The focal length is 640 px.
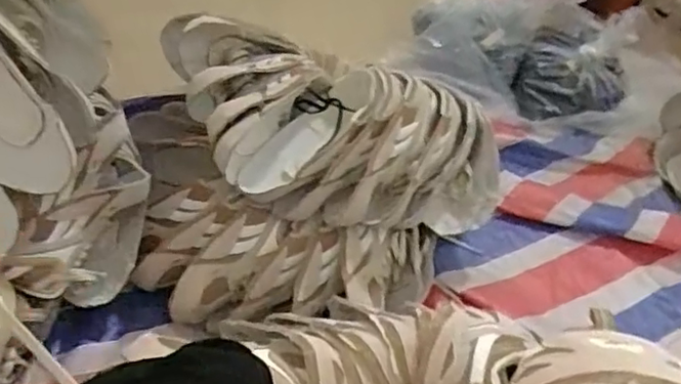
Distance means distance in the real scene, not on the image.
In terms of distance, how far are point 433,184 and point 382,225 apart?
0.094 m

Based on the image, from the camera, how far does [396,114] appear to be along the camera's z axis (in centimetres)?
83.4

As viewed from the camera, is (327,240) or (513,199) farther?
(513,199)

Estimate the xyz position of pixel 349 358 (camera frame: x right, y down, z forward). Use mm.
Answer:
(7, 151, 590)

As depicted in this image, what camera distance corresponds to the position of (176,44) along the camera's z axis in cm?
89.5

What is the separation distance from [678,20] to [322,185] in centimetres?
145.7

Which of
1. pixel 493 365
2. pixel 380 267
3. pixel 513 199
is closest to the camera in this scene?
pixel 493 365

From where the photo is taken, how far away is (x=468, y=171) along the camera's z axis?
3.095ft

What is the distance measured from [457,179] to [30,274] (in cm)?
58.5

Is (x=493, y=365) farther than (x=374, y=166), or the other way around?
(x=374, y=166)

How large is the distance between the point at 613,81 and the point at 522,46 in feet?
0.660

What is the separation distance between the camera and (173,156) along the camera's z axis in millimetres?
978

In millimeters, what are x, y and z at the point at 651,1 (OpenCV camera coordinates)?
(863, -535, 1852)

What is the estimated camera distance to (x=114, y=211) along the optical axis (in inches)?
32.16

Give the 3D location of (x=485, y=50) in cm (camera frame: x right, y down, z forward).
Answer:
(28.8, -28.6, 130.9)

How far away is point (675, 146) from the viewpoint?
4.068ft

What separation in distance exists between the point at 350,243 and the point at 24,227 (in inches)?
15.87

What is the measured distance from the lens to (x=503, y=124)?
52.29 inches

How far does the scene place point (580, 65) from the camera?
1336 millimetres

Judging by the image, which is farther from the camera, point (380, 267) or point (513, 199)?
point (513, 199)

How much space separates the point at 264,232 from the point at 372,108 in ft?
0.718

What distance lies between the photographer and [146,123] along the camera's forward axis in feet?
3.236

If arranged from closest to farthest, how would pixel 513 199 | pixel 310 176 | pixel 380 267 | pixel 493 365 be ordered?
pixel 493 365, pixel 310 176, pixel 380 267, pixel 513 199
